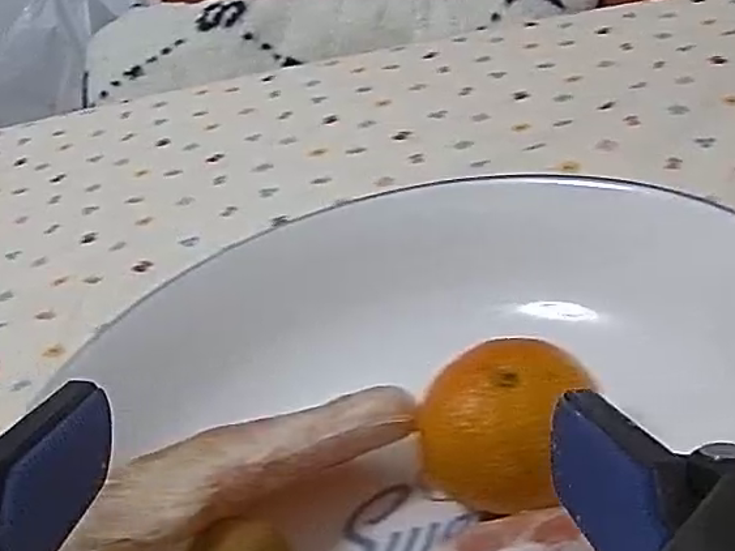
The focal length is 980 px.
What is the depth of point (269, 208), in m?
0.390
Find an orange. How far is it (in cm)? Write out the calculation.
Position in the image: (490, 405)
Opposite edges: (470, 507), (527, 339)
Span in the image = sqrt((527 - 470)^2 + (507 - 339)^2) = 177 px
Real span ≈ 3.9 cm
Distance from the camera = focal length * real span / span in the image = 980 * 3.9 / 177 = 21.6 cm
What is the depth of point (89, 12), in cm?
163.2
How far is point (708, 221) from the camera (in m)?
0.238
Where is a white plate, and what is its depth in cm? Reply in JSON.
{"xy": [692, 311], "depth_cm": 23.3}
